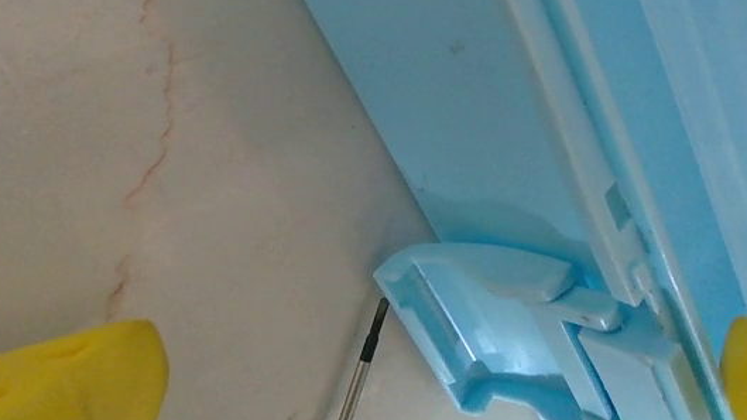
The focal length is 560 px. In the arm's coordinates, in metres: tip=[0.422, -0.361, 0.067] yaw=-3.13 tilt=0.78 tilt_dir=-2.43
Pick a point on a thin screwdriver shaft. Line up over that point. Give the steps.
Thin screwdriver shaft: pixel (349, 403)
Spot straight below the gripper: (327, 296)
Offset right in the image ≈ 0.006 m
Offset up in the image ≈ -0.027 m
Image right, in the arm's axes = (cos(yaw), sin(yaw)) = (cos(-3.13), sin(-3.13)) = (-1.000, -0.012)
Image up, in the arm's axes = (-sin(yaw), cos(yaw)) = (0.012, -1.000)
Move = offset right × image right + offset up × image up = 0.006 × (-1.000, -0.012) + (-0.027) × (0.012, -1.000) = (-0.006, 0.027) m
New position = tip + move = (0.422, -0.361) + (-0.006, 0.027) = (0.416, -0.334) m
Distance to move = √((-0.006)² + 0.027²) = 0.028 m
Already lined up (within 0.02 m)? 0.028 ≥ 0.02, so no
